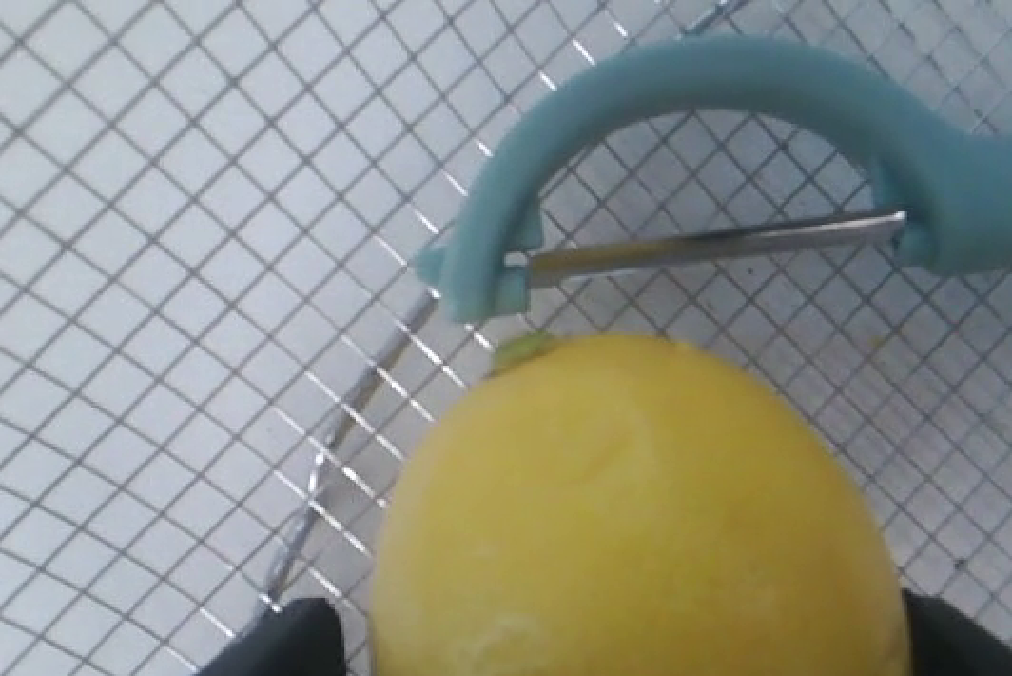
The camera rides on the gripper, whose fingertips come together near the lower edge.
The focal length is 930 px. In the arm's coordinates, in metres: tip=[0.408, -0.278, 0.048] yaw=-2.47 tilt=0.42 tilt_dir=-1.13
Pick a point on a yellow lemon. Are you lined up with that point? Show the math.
Yellow lemon: at (640, 627)
Where the gripper would land: (618, 665)
Offset right in the picture: about -0.003 m
Offset up in the picture: about 0.011 m
Picture right, in the arm's axes = (cos(yaw), sin(yaw)) = (cos(-2.47), sin(-2.47)) = (-0.783, -0.622)
Picture up, in the arm's axes = (-sin(yaw), cos(yaw)) = (0.622, -0.783)
Move = offset right * picture right + offset up * picture up = -0.003 * (-0.783, -0.622) + 0.011 * (0.622, -0.783) = (0.009, -0.007) m
Target = tip + move = (0.408, -0.278) + (0.009, -0.007) = (0.417, -0.285) m
Distance to move = sqrt(0.009^2 + (-0.007)^2) = 0.011 m
Lined up (within 0.02 m)? 0.011 < 0.02, so yes
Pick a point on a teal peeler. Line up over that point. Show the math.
Teal peeler: at (912, 160)
Where the gripper would land: (618, 665)
Offset right in the picture: about 0.037 m
Offset up in the picture: about 0.065 m
Picture right, in the arm's axes = (cos(yaw), sin(yaw)) = (cos(-2.47), sin(-2.47)) = (-0.783, -0.622)
Picture up, in the arm's axes = (-sin(yaw), cos(yaw)) = (0.622, -0.783)
Move = offset right * picture right + offset up * picture up = 0.037 * (-0.783, -0.622) + 0.065 * (0.622, -0.783) = (0.011, -0.074) m
Target = tip + move = (0.408, -0.278) + (0.011, -0.074) = (0.419, -0.352) m
Distance to move = sqrt(0.011^2 + (-0.074)^2) = 0.075 m
Already lined up (within 0.02 m)? 0.075 >= 0.02, so no
